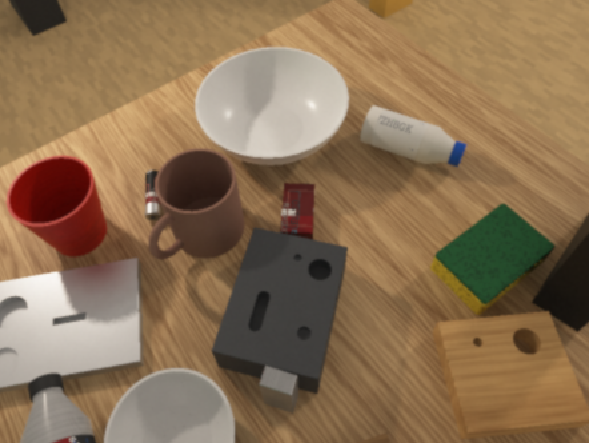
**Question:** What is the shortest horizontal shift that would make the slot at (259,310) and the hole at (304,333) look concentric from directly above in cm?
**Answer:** 4.9

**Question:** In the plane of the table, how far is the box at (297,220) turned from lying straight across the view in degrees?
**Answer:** 87

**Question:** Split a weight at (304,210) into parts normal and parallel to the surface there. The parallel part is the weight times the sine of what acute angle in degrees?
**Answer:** 0

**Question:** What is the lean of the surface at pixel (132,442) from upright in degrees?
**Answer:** 54

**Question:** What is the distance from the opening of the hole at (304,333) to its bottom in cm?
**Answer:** 0.6

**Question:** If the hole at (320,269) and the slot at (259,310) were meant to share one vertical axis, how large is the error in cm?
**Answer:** 7.4

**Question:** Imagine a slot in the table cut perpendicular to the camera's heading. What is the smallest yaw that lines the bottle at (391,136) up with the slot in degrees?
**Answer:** 27

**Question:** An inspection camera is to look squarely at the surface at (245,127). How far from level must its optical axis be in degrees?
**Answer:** 85

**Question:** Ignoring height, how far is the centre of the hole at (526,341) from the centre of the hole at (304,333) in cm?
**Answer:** 21.2

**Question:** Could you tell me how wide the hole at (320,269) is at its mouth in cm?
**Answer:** 2.4

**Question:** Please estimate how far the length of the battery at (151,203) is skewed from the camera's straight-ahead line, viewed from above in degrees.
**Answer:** 7

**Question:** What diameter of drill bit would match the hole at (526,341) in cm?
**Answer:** 2.5

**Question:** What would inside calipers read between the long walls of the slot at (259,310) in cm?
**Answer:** 1.3

